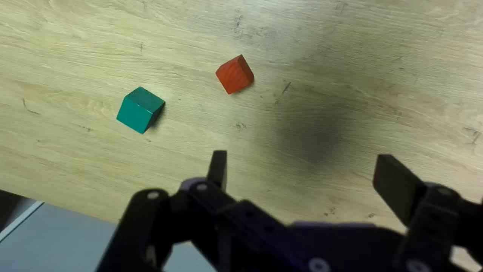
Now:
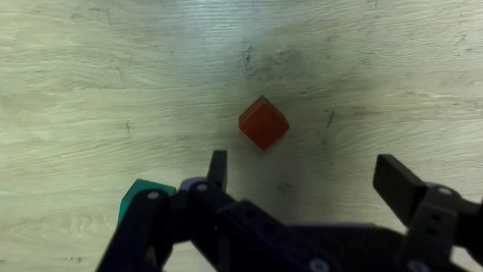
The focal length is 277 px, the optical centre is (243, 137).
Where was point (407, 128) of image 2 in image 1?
[340, 112]
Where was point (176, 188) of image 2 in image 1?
[166, 102]
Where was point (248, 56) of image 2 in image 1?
[238, 22]
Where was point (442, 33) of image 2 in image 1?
[385, 49]
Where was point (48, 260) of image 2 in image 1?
[68, 124]
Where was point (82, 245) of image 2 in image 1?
[93, 121]
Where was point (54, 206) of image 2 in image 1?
[79, 87]
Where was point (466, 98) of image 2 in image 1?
[388, 104]
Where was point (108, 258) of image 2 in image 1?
on the gripper
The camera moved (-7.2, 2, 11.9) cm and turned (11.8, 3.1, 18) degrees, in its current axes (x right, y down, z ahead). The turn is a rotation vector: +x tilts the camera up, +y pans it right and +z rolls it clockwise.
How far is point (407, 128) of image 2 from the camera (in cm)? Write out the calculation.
Same point in image 1: (340, 112)
Lens distortion: small
With the camera's turn undone = (340, 112) rotated by (-11.8, -3.1, -18) degrees = (320, 142)
Disparity in x = 320 - 407 = -87 px
Pixels from centre = 320 - 243 = 77 px
Depth = (focal length * move right - pixels from centre * move ahead) / disparity = (277 * (-7.2) - 77 * 11.9) / (-87) = (-1994.4 - 916.3) / (-87) = -2910.7 / (-87) = 33.5 cm
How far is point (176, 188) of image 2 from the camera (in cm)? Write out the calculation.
Same point in image 1: (166, 102)
Lens distortion: small
With the camera's turn undone = (166, 102) rotated by (-11.8, -3.1, -18) degrees = (151, 187)
Disparity in x = 151 - 176 = -25 px
Pixels from centre = 151 - 243 = -92 px
Depth = (focal length * move right - pixels from centre * move ahead) / disparity = (277 * (-7.2) - (-92) * 11.9) / (-25) = (-1994.4 - (-1094.8)) / (-25) = -899.6 / (-25) = 36.0 cm
